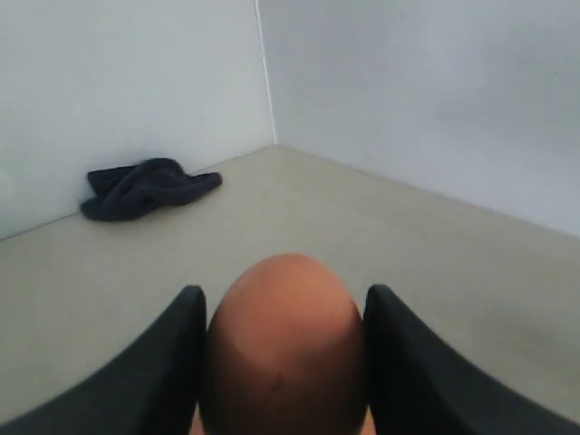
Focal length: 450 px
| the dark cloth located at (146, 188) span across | 7.7cm |
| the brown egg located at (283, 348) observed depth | 9.2cm |
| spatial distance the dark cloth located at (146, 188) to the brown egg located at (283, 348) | 58.2cm |
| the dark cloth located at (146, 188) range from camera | 63.6cm |
